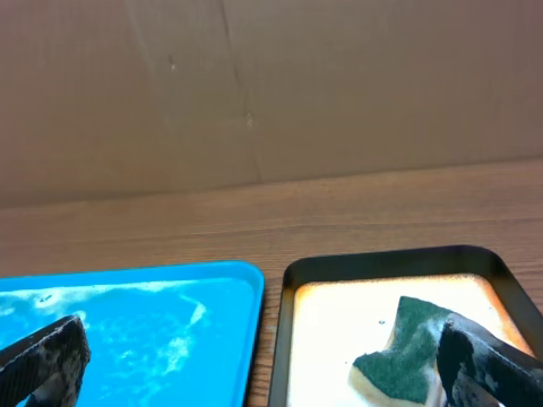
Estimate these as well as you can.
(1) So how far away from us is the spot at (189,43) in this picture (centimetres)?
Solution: 55.8 cm
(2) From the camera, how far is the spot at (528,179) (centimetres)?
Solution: 50.7 cm
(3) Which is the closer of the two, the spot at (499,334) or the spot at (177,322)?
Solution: The spot at (499,334)
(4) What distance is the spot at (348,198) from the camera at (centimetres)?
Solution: 55.0 cm
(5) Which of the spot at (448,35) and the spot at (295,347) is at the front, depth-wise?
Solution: The spot at (295,347)
